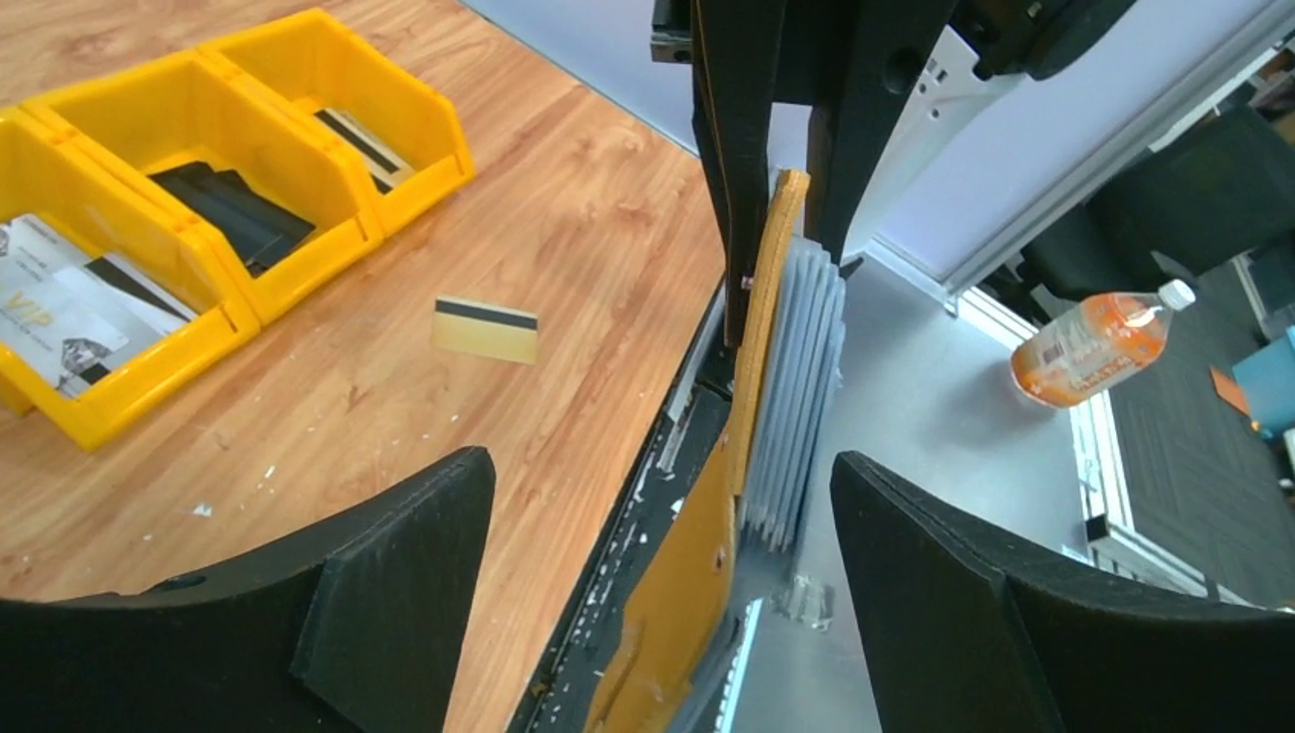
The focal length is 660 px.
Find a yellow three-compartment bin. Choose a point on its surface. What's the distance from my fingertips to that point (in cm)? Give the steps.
Where the fingertips would meet: at (656, 455), depth ≈ 14.9 cm
Yellow three-compartment bin: at (217, 106), depth ≈ 48.5 cm
Forward = object depth − fingertip depth = 48.5 − 14.9 = 33.6 cm
Right of the fingertips ≈ -32.8 cm
Down from the fingertips ≈ -21.7 cm
Total distance = √(forward² + right² + down²) = √(33.6² + (-32.8)² + (-21.7)²) = 51.7 cm
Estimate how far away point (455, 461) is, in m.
0.127
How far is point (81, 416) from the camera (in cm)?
35.3
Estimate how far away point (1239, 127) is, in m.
2.178
